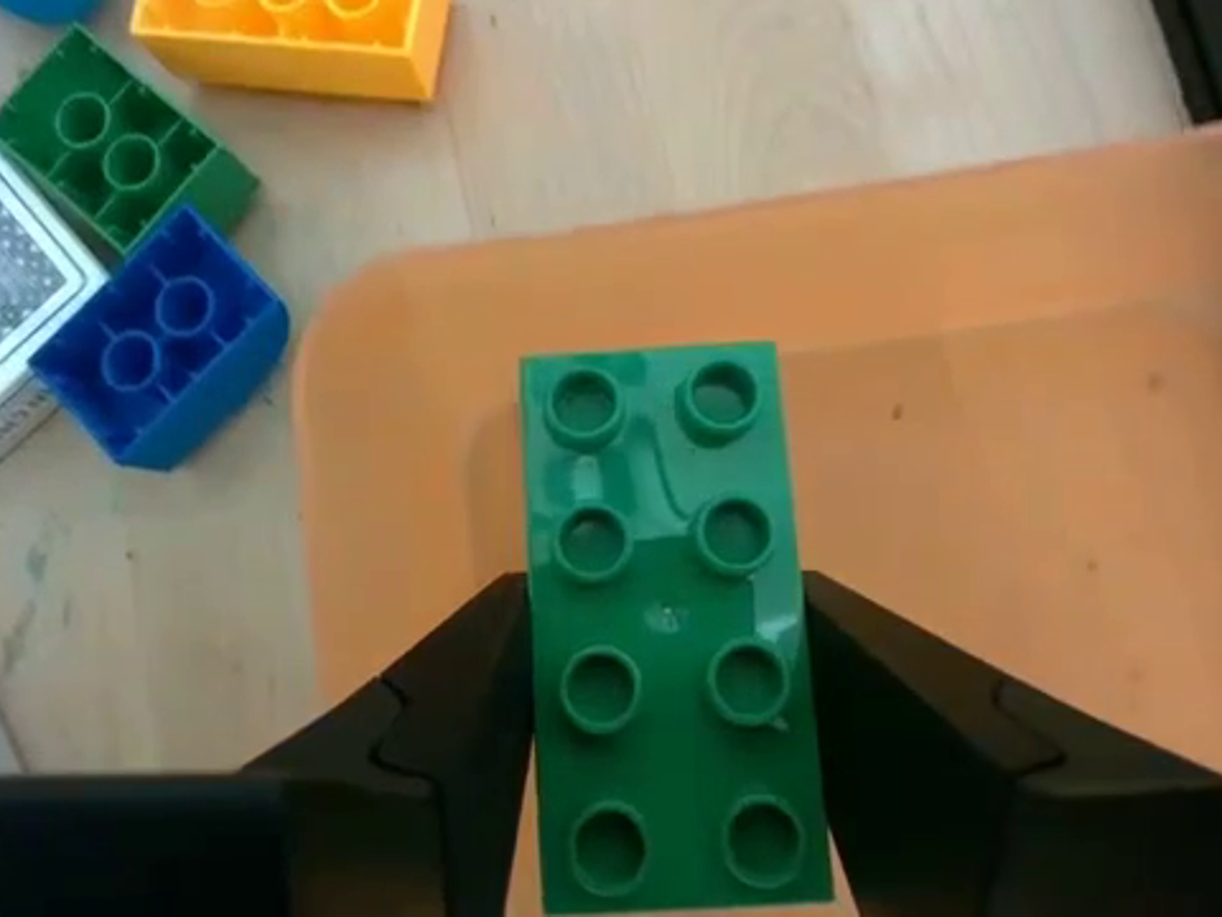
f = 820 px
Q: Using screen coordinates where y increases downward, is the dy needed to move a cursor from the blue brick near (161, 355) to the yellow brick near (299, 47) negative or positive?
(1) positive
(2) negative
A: 2
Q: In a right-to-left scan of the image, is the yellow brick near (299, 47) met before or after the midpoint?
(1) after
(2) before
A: 1
